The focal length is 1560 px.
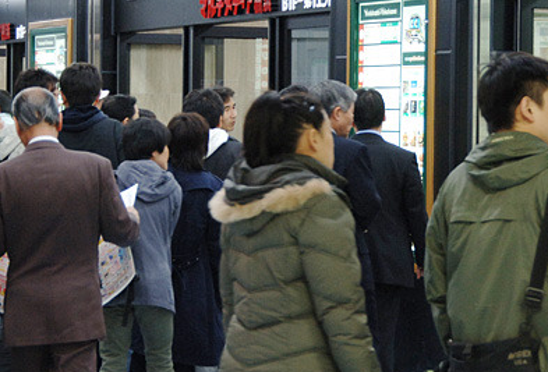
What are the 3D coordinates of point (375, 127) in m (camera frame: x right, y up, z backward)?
(0.49, 0.28, -7.52)

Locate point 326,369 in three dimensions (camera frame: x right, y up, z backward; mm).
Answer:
(136, -471, -3989)

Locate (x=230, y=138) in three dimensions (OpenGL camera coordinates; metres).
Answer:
(-0.23, 0.25, -8.22)

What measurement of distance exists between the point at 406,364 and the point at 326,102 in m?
2.13

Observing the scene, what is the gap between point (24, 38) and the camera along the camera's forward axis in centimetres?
1601

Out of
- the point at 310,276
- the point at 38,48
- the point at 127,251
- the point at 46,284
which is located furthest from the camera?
the point at 38,48

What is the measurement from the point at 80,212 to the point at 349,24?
14.5 feet

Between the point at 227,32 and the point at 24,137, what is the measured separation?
22.0ft

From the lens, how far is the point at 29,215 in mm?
5486

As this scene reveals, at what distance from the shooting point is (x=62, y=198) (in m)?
5.50

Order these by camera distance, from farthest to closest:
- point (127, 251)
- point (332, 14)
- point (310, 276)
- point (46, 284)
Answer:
point (332, 14), point (127, 251), point (46, 284), point (310, 276)

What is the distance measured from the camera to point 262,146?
13.6 feet

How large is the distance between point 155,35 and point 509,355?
33.0 ft

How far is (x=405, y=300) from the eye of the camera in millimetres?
8716

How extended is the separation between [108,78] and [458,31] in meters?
5.73

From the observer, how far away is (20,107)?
572cm

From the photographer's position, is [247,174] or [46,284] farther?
[46,284]

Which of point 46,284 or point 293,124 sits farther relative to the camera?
point 46,284

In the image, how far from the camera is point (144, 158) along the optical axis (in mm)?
6963

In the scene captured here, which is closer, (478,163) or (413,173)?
(478,163)

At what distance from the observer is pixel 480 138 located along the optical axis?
8510mm

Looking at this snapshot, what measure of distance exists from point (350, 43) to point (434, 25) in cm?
98

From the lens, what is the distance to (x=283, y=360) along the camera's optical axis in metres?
3.98
